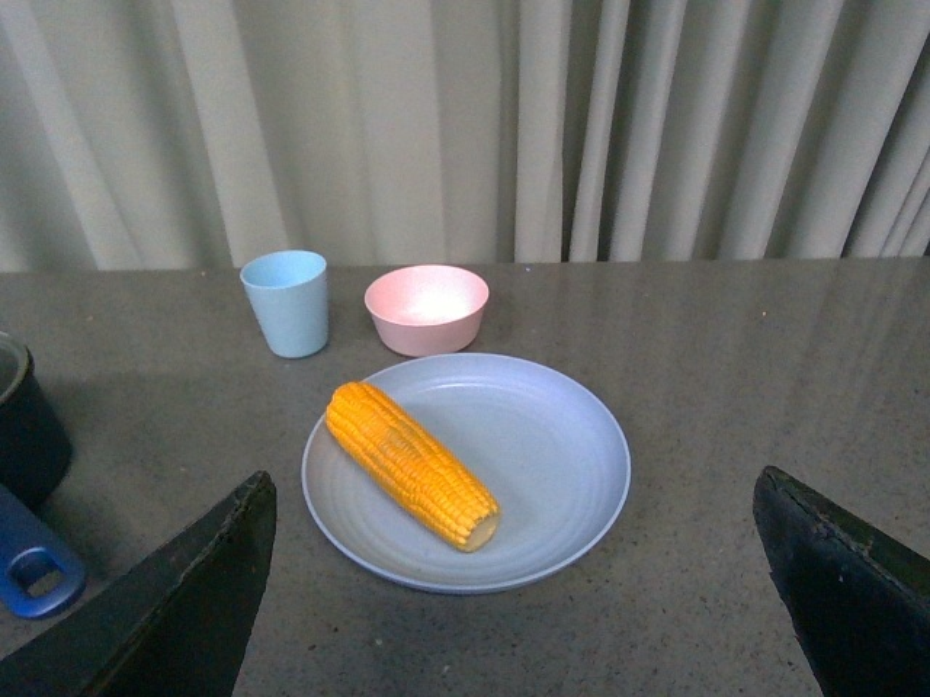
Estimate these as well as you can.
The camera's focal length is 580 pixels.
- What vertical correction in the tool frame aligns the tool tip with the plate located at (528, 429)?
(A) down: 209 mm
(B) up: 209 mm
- (A)
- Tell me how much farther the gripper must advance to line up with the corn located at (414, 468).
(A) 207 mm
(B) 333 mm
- (A)
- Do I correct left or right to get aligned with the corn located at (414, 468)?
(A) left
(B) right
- (A)
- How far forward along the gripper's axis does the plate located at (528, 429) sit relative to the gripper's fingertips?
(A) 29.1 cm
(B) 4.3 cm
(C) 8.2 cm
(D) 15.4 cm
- (A)
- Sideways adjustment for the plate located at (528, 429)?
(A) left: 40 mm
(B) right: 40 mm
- (B)
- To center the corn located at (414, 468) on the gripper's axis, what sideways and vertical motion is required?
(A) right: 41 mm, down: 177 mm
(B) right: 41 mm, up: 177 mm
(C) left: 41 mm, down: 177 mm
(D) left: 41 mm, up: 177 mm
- (C)
